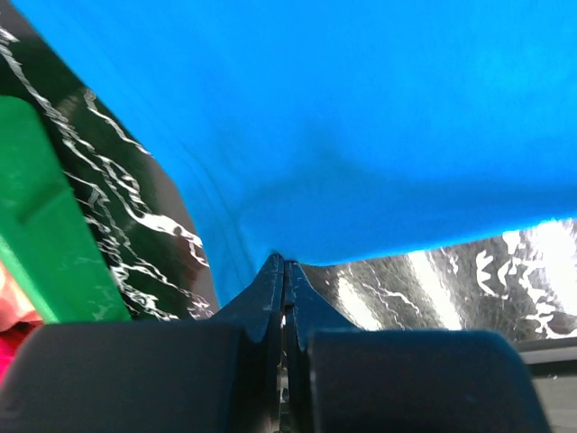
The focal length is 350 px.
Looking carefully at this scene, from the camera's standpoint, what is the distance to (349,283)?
0.223 m

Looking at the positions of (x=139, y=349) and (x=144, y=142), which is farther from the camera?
(x=144, y=142)

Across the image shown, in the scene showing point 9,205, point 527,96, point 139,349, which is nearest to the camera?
point 139,349

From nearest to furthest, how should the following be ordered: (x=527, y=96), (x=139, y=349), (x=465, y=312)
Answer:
(x=139, y=349) → (x=527, y=96) → (x=465, y=312)

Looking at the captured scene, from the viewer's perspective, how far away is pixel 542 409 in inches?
1.17

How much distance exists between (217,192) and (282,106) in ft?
0.207

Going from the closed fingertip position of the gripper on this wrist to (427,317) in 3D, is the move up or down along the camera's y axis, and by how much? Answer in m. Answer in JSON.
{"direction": "down", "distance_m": 0.044}

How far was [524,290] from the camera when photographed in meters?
0.196

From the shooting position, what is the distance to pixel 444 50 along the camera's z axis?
126 mm

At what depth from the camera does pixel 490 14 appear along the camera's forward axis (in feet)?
0.382

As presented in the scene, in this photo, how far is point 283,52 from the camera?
5.52 inches

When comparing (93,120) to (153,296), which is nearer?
(93,120)

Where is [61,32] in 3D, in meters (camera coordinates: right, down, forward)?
(-0.103, -0.085, 0.157)

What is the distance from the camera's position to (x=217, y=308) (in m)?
0.271

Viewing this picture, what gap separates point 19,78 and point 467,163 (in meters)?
0.221

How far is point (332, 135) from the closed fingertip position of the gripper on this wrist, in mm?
60

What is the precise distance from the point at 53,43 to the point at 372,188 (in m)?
0.163

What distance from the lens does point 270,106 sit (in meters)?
0.156

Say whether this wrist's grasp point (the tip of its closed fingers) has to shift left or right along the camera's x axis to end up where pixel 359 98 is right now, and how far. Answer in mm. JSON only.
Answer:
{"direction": "right", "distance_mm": 30}

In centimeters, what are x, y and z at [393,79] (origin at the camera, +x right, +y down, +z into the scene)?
(4.0, -5.4, 13.6)

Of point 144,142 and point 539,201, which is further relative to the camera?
point 144,142

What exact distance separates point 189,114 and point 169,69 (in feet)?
0.071

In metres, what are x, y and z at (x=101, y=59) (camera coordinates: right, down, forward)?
(-0.088, -0.075, 0.161)

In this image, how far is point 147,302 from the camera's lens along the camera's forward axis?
28.7 cm

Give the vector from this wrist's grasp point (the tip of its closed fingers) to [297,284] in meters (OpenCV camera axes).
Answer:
(0.004, 0.001, -0.041)
